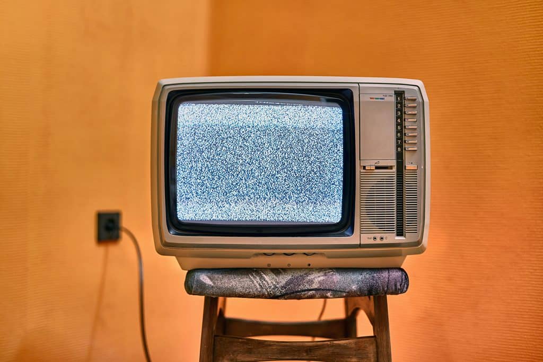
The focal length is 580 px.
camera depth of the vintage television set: 944 mm
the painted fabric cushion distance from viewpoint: 928 mm
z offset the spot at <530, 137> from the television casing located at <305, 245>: 288 mm
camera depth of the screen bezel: 941 mm
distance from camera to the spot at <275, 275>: 941 mm
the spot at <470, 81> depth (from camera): 1273 mm
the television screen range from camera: 944 mm
